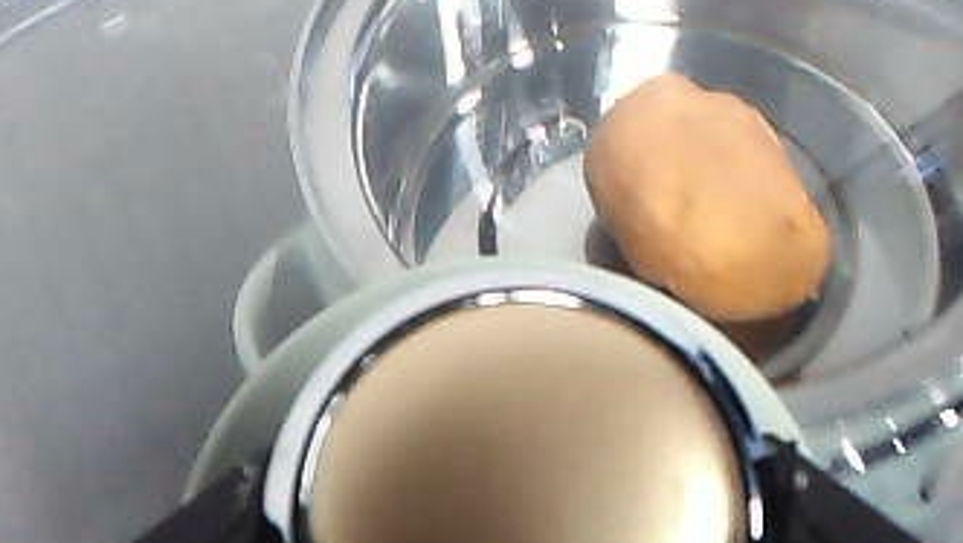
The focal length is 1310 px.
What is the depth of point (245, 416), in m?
0.13
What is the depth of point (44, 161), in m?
0.55
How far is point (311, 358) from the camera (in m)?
0.12
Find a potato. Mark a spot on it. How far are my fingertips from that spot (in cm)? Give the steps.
Where the fingertips would meet: pixel (519, 482), depth ~ 13.3 cm
Potato: pixel (709, 213), depth ~ 42.2 cm
Ahead = object depth - fingertip depth = 42.2 - 13.3 = 28.9 cm
Right of the fingertips ~ 6.1 cm
Down from the fingertips ~ -2.8 cm
Total distance = sqrt(ahead**2 + right**2 + down**2) = sqrt(28.9**2 + 6.1**2 + (-2.8)**2) = 29.7 cm
